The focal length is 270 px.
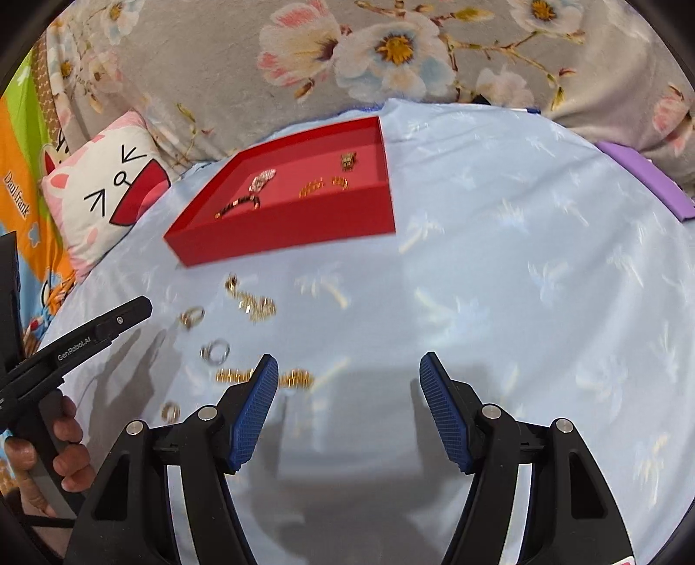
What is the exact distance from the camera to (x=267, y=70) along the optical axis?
1.228 ft

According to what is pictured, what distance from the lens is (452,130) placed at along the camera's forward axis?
12.83 inches

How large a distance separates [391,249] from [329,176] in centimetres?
17.5

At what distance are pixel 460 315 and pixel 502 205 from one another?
13.8cm

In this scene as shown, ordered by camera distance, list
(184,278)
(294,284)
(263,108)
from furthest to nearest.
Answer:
(263,108), (184,278), (294,284)

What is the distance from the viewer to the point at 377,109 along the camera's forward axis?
438 millimetres

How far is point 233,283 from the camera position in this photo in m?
0.228

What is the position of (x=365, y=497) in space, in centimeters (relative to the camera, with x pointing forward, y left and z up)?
(10.0, -0.8, -9.7)

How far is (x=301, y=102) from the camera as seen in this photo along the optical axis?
44.5 cm

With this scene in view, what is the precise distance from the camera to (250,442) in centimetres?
7.4

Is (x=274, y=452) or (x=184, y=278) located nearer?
(x=274, y=452)

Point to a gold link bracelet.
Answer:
(296,378)

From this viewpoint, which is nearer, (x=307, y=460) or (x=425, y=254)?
(x=307, y=460)

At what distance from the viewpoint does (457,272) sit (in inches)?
7.07

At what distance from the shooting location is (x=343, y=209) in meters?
0.207

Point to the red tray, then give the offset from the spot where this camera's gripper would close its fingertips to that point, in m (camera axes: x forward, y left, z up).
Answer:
(282, 235), offset (0.101, 0.060, 0.087)

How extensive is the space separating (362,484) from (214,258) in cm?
24.8

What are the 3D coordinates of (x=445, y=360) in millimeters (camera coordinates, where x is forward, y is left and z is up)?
(140, -54, -38)

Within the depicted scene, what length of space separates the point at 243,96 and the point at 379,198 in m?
0.479

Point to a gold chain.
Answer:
[252,300]
